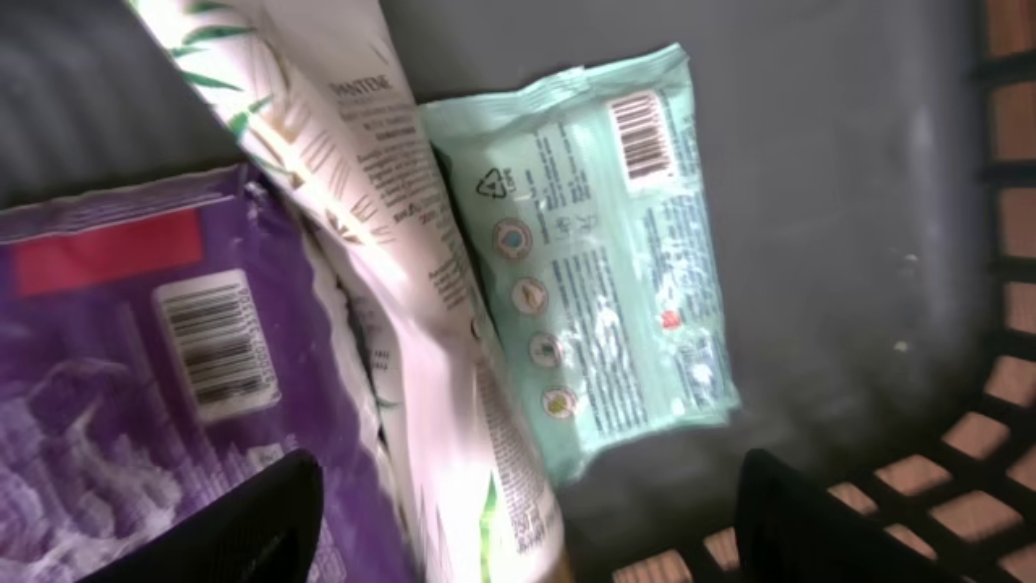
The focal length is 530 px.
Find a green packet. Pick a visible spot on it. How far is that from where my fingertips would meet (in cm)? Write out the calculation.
Where the fingertips would meet: pixel (515, 479), depth: about 9.5 cm
Green packet: pixel (570, 153), depth: about 16.4 cm
Ahead = object depth - fingertip depth = 16.4 - 9.5 = 6.9 cm
Right of the fingertips: about 1.7 cm
Down from the fingertips: about -7.7 cm
Total distance = sqrt(ahead^2 + right^2 + down^2) = sqrt(6.9^2 + 1.7^2 + (-7.7)^2) = 10.5 cm
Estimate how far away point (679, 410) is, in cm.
18.2
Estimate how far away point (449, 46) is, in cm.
16.3
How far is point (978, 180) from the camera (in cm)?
18.0
